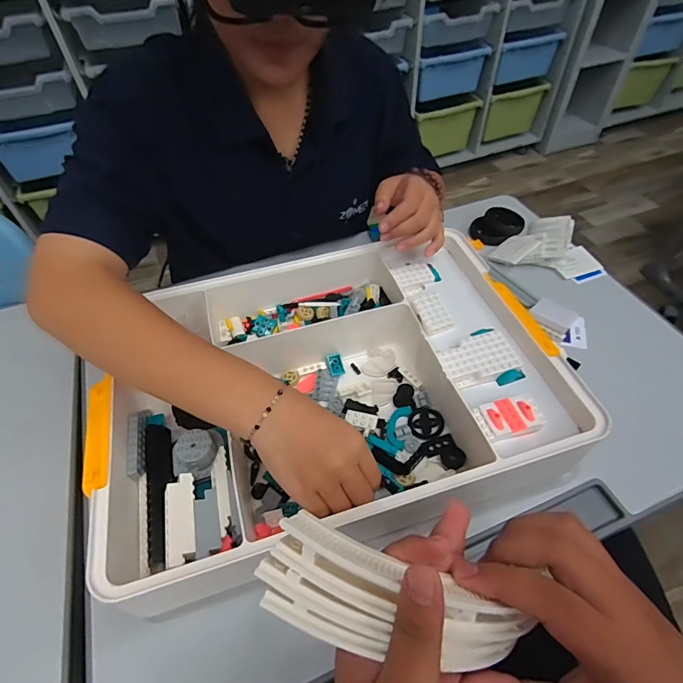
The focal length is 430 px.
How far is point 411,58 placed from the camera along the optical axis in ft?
4.497

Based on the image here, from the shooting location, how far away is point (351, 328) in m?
0.496

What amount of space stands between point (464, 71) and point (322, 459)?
5.398ft

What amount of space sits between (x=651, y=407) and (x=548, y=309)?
0.207 m

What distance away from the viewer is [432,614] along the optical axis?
0.638ft

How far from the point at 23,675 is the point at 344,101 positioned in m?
0.637

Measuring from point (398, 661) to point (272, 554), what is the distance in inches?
3.06

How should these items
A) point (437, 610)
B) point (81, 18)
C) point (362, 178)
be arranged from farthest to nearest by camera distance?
1. point (81, 18)
2. point (362, 178)
3. point (437, 610)

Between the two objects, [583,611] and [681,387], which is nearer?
[583,611]

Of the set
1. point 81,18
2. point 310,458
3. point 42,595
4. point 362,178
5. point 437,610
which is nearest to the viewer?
point 437,610

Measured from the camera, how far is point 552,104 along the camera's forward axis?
5.404 ft

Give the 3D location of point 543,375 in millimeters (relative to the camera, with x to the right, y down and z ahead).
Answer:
(198, 34, 417)

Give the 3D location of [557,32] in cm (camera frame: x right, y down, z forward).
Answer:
(75.6, -108.1, 148.6)

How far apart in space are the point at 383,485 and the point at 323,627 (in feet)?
0.641

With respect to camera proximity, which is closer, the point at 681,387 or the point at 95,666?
the point at 95,666

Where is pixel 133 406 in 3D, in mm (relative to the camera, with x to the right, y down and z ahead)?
(-209, 65, 427)

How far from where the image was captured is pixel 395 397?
458 millimetres

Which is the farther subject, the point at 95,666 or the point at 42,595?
the point at 42,595

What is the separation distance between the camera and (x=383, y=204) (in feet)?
1.515

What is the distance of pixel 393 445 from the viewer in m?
0.418

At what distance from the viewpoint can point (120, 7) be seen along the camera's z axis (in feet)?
3.476

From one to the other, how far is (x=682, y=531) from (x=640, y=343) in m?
0.706

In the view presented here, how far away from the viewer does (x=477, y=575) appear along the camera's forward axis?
225 mm
